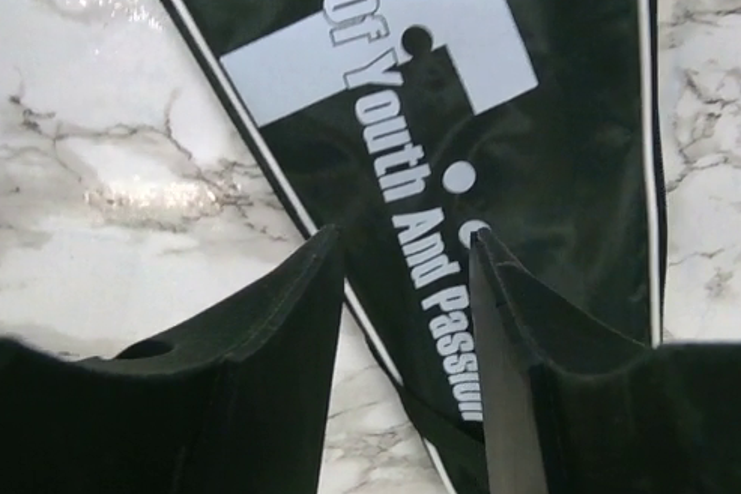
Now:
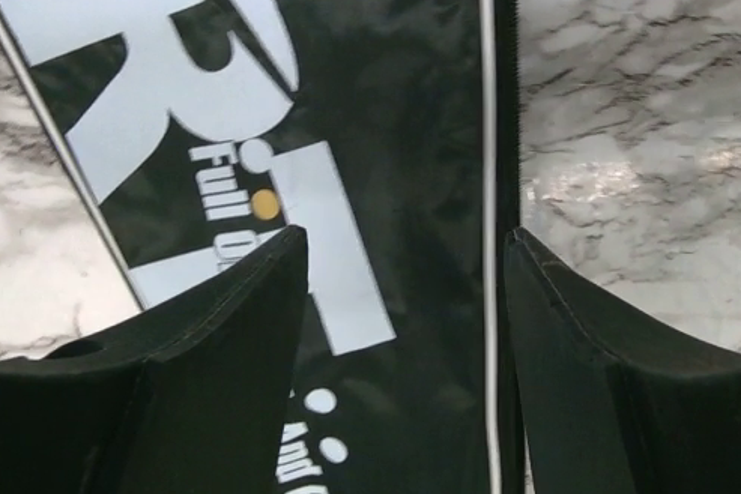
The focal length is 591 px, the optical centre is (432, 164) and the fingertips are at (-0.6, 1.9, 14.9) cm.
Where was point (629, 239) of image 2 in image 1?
[740, 124]
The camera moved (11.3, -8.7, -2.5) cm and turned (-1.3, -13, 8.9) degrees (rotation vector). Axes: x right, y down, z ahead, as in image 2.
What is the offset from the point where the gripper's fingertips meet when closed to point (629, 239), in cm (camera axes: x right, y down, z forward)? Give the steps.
In image 1: (740, 124)
Lens distortion: small
Corrected for the turn = (740, 124) rotated by (1.3, 13, -8.9) degrees = (924, 36)
Disparity in x = 924 − 629 = 295 px
Pixels from centre = 924 − 432 = 492 px
Depth = (focal length × move right − pixels from centre × move ahead) ÷ disparity = (591 × 11.3 − 492 × (-2.5)) ÷ 295 = (6678.3 − (-1230)) ÷ 295 = 7908.3 ÷ 295 = 26.8 cm
Right of the camera = (x − centre x) × depth ÷ focal length = (629 − 432) × 26.8 ÷ 591 = 8.9 cm
Down from the camera = (y − centre y) × depth ÷ focal length = (239 − 164) × 26.8 ÷ 591 = 3.4 cm
From the fingertips = (right, down, depth) − fingertips = (8.9, 3.4, 26.8) − (-0.6, 1.9, 14.9) = (9.5, 1.5, 11.9) cm
Would closing now pinch that exact spot? no
